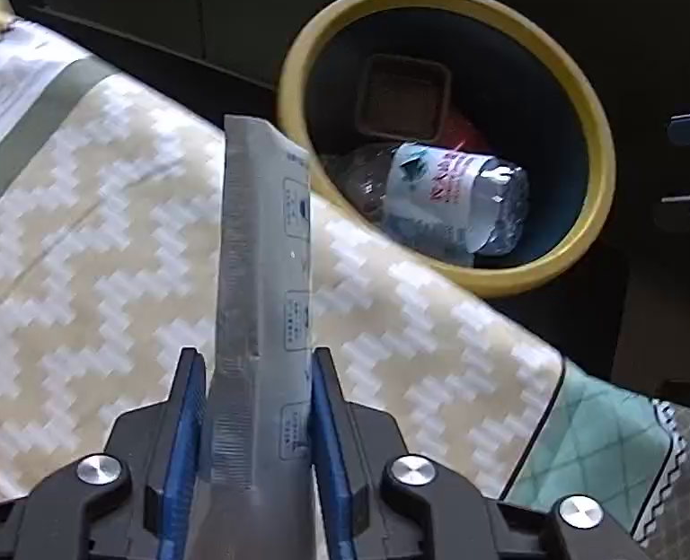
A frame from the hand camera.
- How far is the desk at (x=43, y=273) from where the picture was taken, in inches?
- About 8.7 in.
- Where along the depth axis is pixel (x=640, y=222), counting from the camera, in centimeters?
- About 92.4 cm.
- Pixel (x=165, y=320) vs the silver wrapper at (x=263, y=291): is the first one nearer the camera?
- No.
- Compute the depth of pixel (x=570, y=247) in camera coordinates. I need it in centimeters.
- About 32.1 cm.
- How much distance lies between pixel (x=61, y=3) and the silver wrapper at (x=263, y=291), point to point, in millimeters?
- About 1151 mm.
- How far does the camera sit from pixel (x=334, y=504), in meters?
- About 0.076 m.
